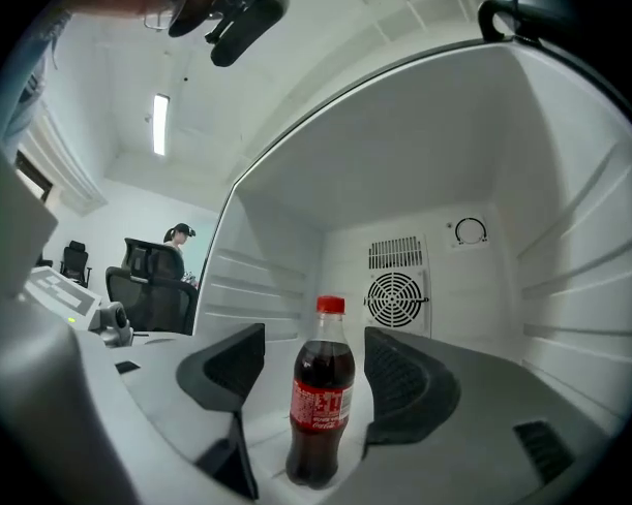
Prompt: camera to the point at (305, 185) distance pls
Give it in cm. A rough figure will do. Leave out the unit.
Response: 22

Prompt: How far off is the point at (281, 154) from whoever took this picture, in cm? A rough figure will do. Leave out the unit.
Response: 17

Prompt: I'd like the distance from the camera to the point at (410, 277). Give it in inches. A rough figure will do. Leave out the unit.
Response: 8

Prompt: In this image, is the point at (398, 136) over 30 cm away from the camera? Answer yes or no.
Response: no

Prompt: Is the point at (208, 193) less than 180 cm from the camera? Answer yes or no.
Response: no

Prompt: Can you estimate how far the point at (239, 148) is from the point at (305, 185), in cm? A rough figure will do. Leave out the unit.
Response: 329

